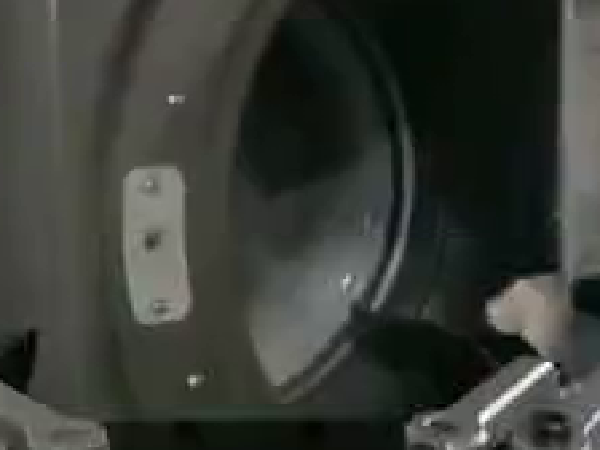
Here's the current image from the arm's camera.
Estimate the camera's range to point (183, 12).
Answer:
47.2cm.
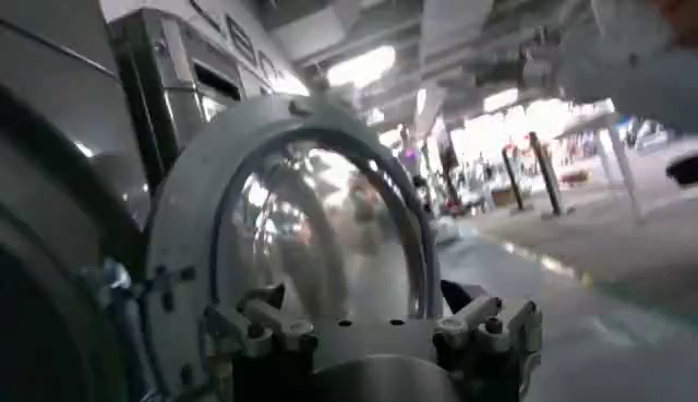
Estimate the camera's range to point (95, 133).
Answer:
39.5cm.
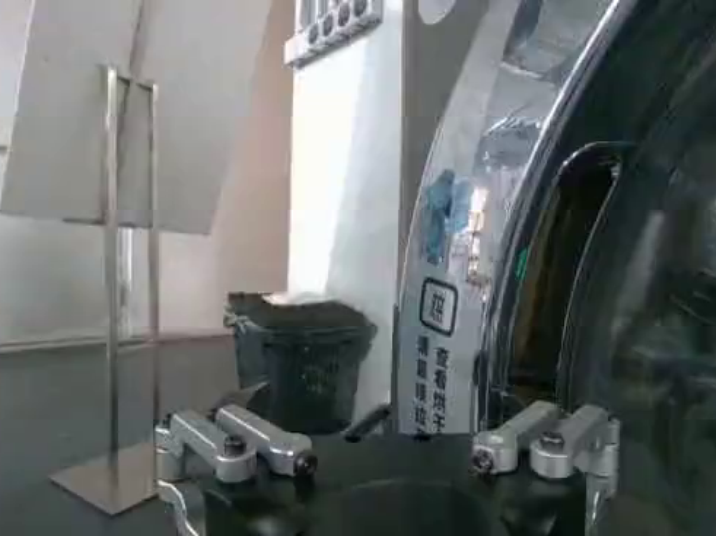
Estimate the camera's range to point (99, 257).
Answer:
330.5cm.
